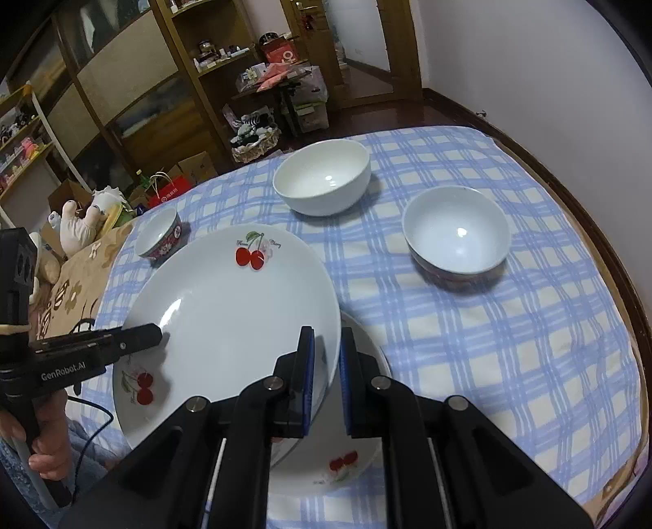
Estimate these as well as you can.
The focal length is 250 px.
**Would you say point <258, 107> sits under 0.97 m away from the camera? Reply YES or NO.**
NO

**Next: point <354, 305> or point <411, 189>, which is closer to the camera? Tell me briefly.**
Point <354, 305>, by the look of it.

**Check the photo: how much farther is point <256, 119> than point <511, 392>? [m] A rough figure will do. Tell me briefly.**
Estimated 1.06 m.

**For the log: distance between point <243, 200> and point <256, 119>? [m] A rough figure will do. Tell me briefly.**
About 1.13 m.

**Guess how far point <147, 166> is from the lens. [m] A rough figure will do. Tell me briefly.**
It's roughly 1.27 m from the lens.

**How far does point <243, 200> lie from the point of view of this shot? [m] A rough figure will do. Tell me briefly.**
About 0.41 m from the camera.

**How far is point <354, 305> to point <147, 166>? [m] A rough figure will do. Tell me briefly.**
Looks like 1.76 m.

